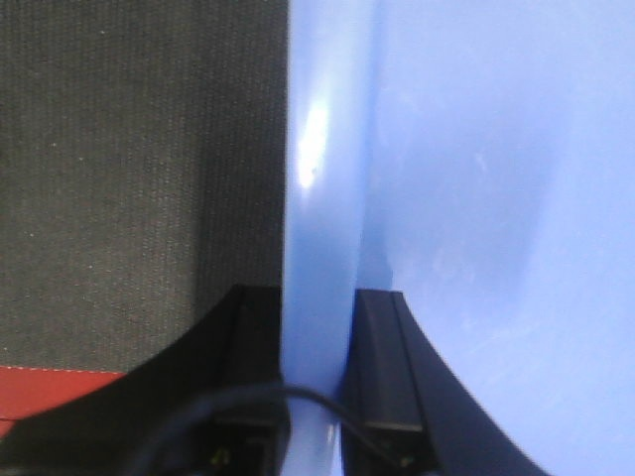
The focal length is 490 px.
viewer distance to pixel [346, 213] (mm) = 85
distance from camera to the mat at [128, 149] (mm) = 187
